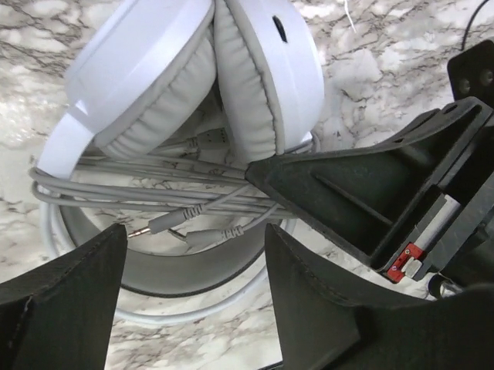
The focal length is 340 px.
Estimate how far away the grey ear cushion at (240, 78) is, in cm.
16.0
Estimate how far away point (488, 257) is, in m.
0.166
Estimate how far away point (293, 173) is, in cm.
18.5
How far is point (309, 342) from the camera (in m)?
0.083
